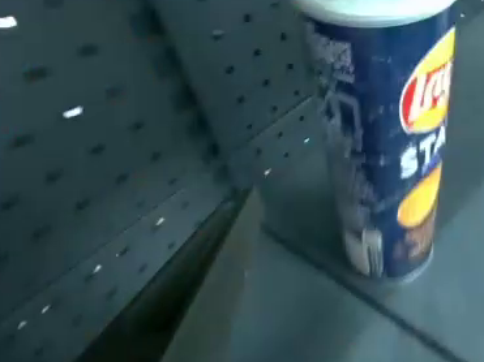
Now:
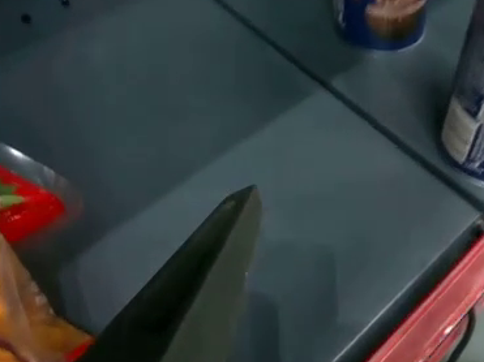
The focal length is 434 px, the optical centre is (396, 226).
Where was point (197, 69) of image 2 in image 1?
[263, 310]
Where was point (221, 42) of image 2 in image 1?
[280, 275]
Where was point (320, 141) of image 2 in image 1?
out of view
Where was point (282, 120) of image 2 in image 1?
[349, 355]
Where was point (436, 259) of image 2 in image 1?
out of view
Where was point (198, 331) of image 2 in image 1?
on the gripper
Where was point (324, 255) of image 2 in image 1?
out of view
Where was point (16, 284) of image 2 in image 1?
out of view
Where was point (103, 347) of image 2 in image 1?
on the gripper
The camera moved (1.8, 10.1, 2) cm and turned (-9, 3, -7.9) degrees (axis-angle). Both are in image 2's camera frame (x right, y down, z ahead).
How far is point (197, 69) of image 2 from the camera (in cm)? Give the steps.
Same point in image 1: (263, 310)
Lens distortion: small
Without the rotation = (263, 310) rotated by (9, -3, 7.9) degrees = (234, 221)
Disparity in y = 221 - 69 = 152 px
Pixels from centre = 221 - 226 = -5 px
Depth = (focal length * move down - pixels from centre * move ahead) / disparity = (434 * 10.1 - (-5) * 2) / 152 = (4383.4 - (-10)) / 152 = 4393.4 / 152 = 28.9 cm
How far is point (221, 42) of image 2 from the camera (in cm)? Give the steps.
Same point in image 1: (280, 275)
Lens distortion: small
Without the rotation = (280, 275) rotated by (9, -3, 7.9) degrees = (255, 189)
Disparity in y = 189 - 42 = 147 px
Pixels from centre = 189 - 226 = -37 px
Depth = (focal length * move down - pixels from centre * move ahead) / disparity = (434 * 10.1 - (-37) * 2) / 147 = (4383.4 - (-74)) / 147 = 4457.4 / 147 = 30.3 cm
